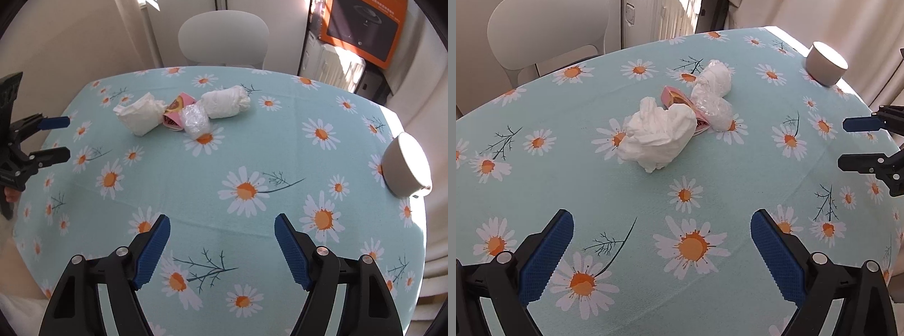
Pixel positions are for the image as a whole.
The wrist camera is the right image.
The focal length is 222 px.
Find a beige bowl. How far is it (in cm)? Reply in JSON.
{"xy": [825, 67], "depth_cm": 34.3}
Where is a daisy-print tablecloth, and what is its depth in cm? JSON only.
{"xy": [697, 292], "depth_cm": 16.3}
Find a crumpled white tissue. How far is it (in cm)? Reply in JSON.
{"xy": [657, 135], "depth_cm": 17.6}
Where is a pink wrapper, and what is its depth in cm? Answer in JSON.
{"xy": [674, 97], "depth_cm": 25.0}
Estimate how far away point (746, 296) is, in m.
0.16
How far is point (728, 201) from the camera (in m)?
0.22
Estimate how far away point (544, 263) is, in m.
0.08
